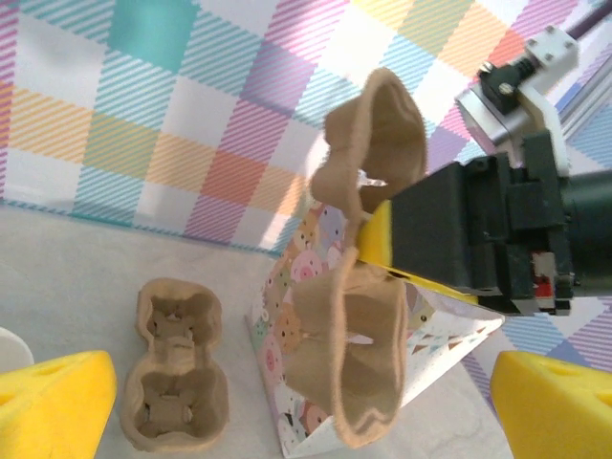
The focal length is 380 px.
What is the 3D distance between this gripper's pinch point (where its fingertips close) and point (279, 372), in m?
0.399

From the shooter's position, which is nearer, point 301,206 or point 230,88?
point 230,88

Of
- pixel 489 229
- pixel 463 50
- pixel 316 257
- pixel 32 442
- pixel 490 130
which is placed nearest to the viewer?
pixel 32 442

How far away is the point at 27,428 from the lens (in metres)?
0.065

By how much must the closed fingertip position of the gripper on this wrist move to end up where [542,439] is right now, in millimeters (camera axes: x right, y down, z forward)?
(49, 8, -17)

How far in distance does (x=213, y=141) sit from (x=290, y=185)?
159 mm

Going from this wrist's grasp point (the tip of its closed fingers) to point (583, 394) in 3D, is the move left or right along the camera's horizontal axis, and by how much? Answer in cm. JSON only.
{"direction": "right", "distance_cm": 5.1}

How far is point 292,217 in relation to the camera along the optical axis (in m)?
0.717

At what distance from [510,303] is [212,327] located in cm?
35.9

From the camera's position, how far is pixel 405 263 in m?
0.177

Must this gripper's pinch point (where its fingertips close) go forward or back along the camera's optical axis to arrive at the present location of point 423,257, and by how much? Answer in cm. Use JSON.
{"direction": "forward", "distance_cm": 7.9}

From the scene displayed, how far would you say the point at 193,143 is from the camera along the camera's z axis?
1.862 feet

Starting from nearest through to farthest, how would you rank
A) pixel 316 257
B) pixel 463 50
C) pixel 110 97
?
pixel 316 257 → pixel 110 97 → pixel 463 50

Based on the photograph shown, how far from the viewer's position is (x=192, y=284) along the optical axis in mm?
507

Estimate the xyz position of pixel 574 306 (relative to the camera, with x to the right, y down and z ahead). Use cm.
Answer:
(49.8, 13.8, 67.6)

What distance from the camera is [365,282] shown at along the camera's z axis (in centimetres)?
23.2

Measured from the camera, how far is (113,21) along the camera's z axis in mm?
443

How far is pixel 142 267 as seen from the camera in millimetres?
552

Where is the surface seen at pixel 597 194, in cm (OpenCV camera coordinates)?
(11.9, -1.5, 15.0)

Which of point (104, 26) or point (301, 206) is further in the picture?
point (301, 206)

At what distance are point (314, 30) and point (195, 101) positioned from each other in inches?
7.56

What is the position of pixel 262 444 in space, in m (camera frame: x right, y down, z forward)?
(-0.044, 0.248, 0.434)

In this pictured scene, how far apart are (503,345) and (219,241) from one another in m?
0.613

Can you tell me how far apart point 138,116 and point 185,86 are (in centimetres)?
7.9

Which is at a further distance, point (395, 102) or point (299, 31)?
point (299, 31)

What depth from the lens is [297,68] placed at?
0.539 m

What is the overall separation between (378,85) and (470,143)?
23.76 inches
